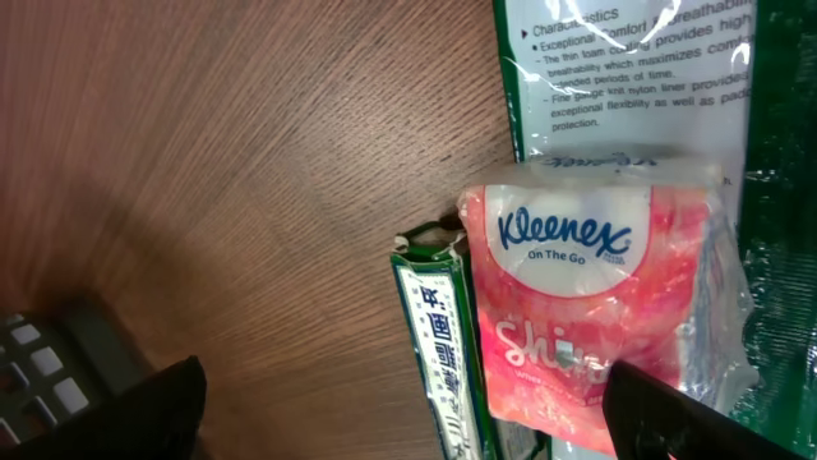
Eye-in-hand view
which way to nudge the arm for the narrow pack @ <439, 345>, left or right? Right.
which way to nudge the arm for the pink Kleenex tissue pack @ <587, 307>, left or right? Right.
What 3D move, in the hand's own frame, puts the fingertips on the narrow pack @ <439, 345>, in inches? Right: 0.5 in, down: 0.8 in, forward: 1.5 in.
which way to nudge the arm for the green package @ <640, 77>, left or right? Right.
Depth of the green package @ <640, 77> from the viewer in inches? 3.7 in.
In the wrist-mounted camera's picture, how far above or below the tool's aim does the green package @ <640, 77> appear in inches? Up: 2.5 in.
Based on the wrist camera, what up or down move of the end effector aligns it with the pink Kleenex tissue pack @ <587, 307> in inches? Up: 0.7 in.
